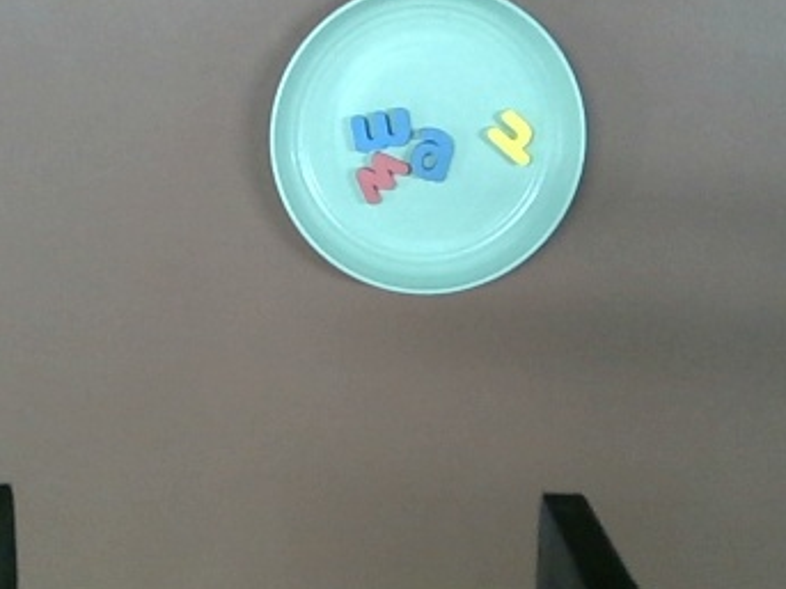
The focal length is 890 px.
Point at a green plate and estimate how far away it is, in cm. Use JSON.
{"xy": [443, 51], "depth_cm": 57.3}
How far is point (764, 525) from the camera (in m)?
0.634
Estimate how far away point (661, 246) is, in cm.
59.9
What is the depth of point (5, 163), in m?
0.594
